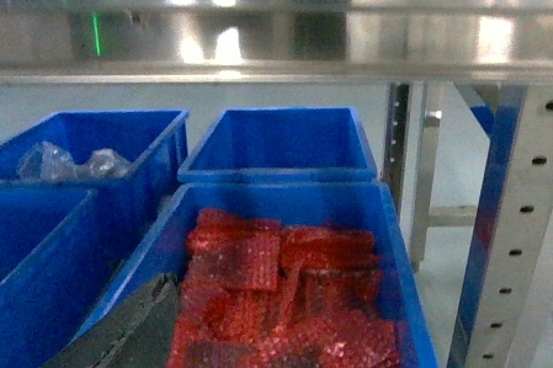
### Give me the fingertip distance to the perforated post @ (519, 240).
I'd put it at 15.1 inches.

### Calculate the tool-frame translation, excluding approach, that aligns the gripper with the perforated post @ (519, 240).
Shift 6.3 inches right and 8.1 inches down.

